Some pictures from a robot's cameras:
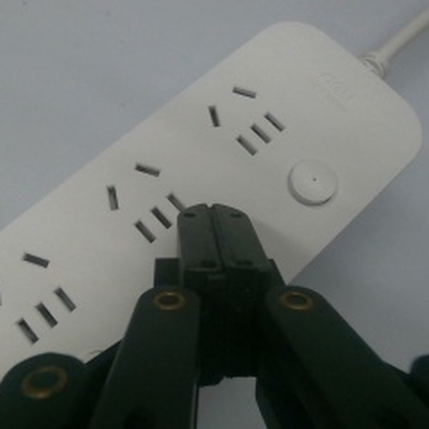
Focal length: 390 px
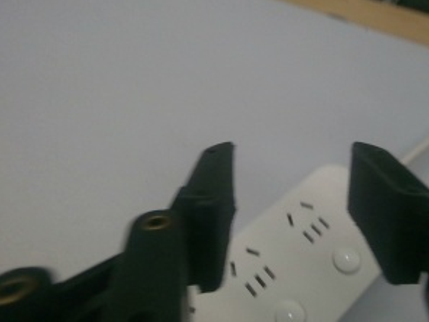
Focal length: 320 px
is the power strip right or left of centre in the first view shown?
left
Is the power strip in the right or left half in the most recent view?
right
